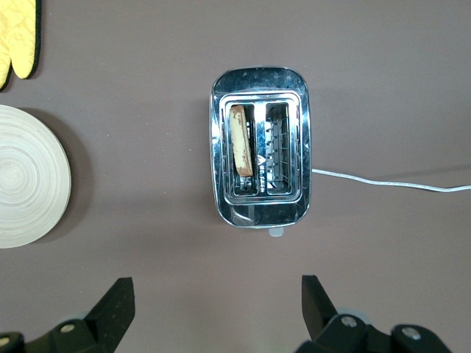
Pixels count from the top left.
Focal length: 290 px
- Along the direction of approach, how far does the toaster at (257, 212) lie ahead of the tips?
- Roughly 11.2 inches ahead of the tips.
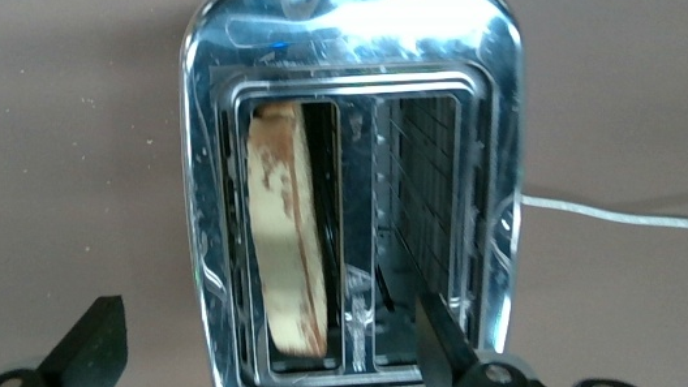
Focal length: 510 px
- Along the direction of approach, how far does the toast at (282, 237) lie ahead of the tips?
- Roughly 2.3 inches ahead of the tips.
